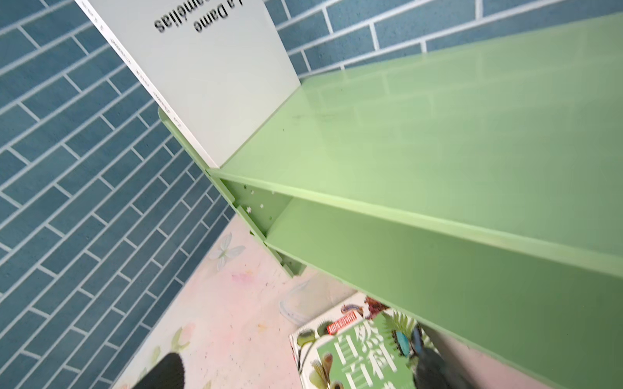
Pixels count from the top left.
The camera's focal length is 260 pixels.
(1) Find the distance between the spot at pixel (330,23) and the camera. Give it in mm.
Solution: That's 420 millimeters.
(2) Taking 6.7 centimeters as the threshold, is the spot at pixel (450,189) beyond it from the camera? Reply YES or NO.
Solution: YES.
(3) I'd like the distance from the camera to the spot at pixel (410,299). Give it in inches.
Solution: Approximately 11 inches.
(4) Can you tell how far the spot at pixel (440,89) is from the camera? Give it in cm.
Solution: The spot at pixel (440,89) sits about 24 centimeters away.
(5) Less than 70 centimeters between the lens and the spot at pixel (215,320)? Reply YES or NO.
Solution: YES.
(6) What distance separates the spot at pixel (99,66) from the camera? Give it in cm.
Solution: Looks like 54 centimeters.
